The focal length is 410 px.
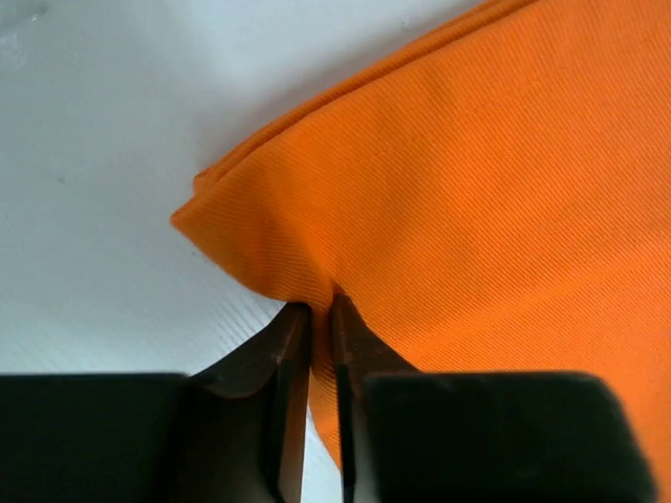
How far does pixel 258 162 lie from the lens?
4.87 inches

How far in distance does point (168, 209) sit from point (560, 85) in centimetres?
13.1

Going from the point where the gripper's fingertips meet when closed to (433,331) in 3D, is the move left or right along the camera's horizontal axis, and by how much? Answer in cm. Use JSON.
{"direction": "right", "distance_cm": 4.1}

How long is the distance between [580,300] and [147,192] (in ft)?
0.530

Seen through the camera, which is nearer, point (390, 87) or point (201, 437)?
point (201, 437)

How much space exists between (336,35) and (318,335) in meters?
0.091

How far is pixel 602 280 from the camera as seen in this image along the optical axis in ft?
0.507

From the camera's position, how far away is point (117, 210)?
5.19 inches

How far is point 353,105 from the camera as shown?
4.89 inches

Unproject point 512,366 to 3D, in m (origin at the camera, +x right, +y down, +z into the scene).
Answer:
(0.071, 0.044, 0.166)

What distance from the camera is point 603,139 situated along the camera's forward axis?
13.6 cm

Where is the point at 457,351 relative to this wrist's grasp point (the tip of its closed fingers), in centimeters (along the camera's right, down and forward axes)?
(5.2, 2.0, 1.0)

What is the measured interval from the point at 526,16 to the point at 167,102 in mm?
109

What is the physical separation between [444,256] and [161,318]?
0.103 metres

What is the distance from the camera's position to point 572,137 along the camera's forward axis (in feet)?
0.442

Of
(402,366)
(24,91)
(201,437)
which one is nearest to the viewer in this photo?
(201,437)

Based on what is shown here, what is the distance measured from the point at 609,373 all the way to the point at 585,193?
0.275ft

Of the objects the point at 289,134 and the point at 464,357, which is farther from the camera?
the point at 464,357

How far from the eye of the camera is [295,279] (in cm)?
13.4

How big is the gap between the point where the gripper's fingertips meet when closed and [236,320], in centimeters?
3.2

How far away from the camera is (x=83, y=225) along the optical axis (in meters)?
0.132

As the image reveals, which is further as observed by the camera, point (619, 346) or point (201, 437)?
point (619, 346)

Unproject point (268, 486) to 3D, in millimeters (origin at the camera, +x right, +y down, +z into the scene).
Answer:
(-12, 38, 68)

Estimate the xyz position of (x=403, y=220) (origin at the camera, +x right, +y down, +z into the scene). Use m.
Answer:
(0.022, -0.012, 0.139)

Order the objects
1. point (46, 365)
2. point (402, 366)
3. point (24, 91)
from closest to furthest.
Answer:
point (402, 366), point (24, 91), point (46, 365)

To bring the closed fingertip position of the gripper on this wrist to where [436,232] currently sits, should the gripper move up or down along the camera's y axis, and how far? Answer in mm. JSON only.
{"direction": "up", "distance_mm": 25}

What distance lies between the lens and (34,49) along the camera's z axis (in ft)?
0.372
